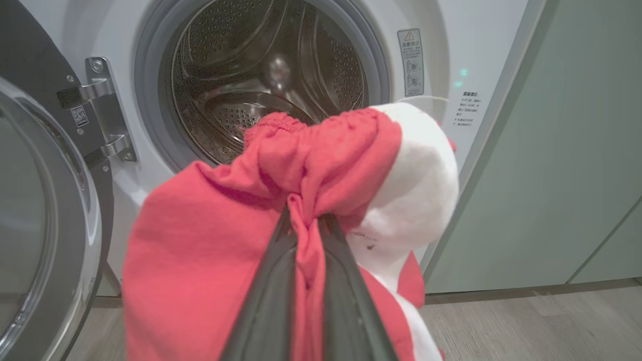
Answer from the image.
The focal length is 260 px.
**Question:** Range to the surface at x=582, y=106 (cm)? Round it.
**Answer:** 36 cm.

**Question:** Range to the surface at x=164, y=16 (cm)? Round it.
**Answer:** 27 cm.

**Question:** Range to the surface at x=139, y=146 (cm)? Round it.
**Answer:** 36 cm.

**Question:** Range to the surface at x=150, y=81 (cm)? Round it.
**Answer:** 31 cm.

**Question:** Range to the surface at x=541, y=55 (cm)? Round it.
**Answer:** 32 cm.

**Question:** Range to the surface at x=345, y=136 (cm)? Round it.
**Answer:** 9 cm.

